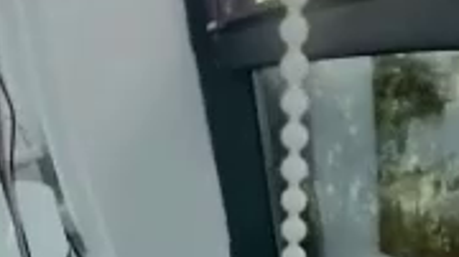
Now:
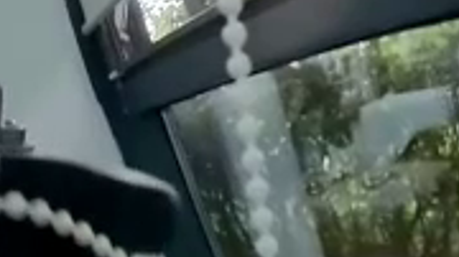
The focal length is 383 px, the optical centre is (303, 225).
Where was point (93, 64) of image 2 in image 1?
[193, 11]
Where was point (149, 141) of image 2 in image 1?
[234, 99]
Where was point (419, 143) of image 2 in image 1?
out of view
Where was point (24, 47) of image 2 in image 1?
out of view
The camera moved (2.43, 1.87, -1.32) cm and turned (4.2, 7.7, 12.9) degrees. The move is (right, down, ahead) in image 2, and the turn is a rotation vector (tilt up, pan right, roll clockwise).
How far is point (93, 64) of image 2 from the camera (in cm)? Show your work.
Same point in image 1: (193, 11)
Lens distortion: too large to triangulate
Estimated depth ~ 64.1 cm
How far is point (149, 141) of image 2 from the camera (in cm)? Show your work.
Same point in image 1: (234, 99)
Lens distortion: too large to triangulate
Estimated depth ~ 74.1 cm
